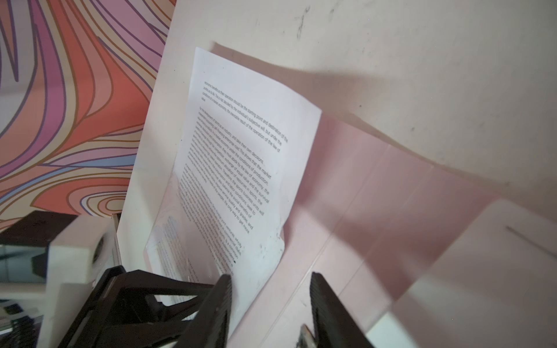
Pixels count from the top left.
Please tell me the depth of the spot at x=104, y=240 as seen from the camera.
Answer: 0.136 metres
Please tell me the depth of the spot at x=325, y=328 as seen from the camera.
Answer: 0.071 metres
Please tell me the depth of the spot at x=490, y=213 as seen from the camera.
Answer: 0.079 metres
